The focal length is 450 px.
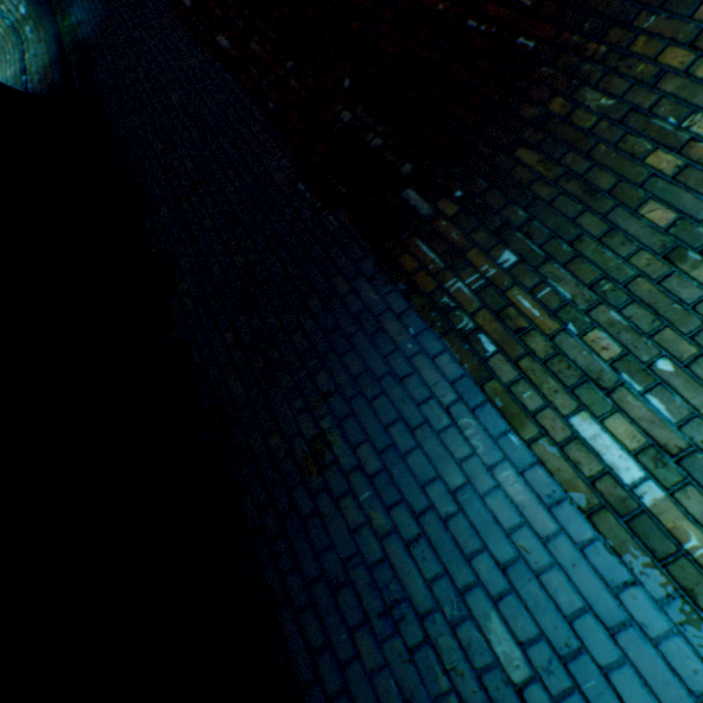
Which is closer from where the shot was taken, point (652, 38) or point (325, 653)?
point (325, 653)

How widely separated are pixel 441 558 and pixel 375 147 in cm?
244

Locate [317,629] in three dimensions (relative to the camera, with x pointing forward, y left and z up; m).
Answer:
(1.92, 0.15, -1.14)

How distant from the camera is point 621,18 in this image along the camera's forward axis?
2190mm

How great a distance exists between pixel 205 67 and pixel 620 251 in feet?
14.0

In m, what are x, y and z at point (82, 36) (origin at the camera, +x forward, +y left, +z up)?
(6.06, 4.01, 4.69)

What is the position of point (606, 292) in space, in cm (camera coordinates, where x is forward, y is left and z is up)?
(203, -110, 27)

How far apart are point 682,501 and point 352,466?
4.06 feet

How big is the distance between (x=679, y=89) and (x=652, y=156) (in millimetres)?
303

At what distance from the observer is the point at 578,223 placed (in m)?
2.18

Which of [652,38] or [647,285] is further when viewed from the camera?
[652,38]

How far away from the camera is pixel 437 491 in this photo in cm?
198

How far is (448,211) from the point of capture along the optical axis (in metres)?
2.51

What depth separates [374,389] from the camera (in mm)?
2264

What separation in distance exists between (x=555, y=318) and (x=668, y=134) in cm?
95

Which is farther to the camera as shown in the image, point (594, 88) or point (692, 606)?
point (594, 88)

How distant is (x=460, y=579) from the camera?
6.01 feet

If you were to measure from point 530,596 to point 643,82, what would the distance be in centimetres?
229

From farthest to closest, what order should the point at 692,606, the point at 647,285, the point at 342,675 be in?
the point at 647,285
the point at 342,675
the point at 692,606

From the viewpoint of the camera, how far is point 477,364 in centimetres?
213

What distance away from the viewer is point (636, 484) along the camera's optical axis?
1758 millimetres

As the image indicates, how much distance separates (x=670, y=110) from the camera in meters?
2.04

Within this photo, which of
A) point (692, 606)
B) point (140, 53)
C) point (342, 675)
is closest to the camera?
point (692, 606)
